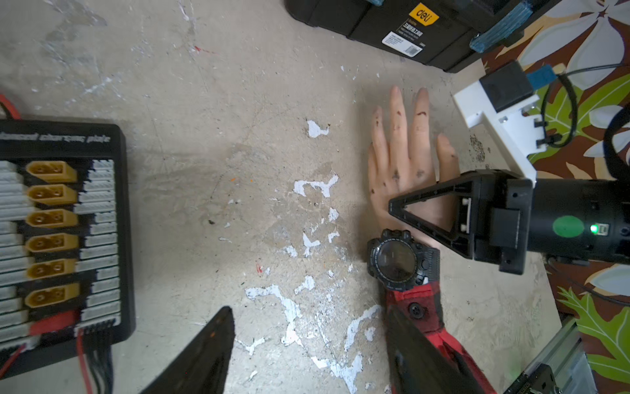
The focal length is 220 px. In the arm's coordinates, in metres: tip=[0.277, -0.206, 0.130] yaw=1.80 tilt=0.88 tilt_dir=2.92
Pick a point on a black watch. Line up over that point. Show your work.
Black watch: at (403, 264)
Where the gripper would land: (250, 292)
Error right in the picture ≈ 0.135 m
Error up in the picture ≈ 0.021 m
Picture right, in the arm's axes = (cos(yaw), sin(yaw)) = (cos(1.80), sin(1.80)) = (-0.227, 0.974)
Picture up, in the arm's axes = (-sin(yaw), cos(yaw)) = (-0.974, -0.227)
Move = error right × picture right + error up × picture up = 0.135 × (-0.227, 0.974) + 0.021 × (-0.974, -0.227) = (-0.051, 0.127) m
Goal = tip + move = (0.277, -0.206) + (-0.051, 0.127) = (0.226, -0.079) m
Distance to move = √((-0.051)² + 0.127²) = 0.137 m
Already lined up (within 0.02 m)? 0.137 ≥ 0.02, so no
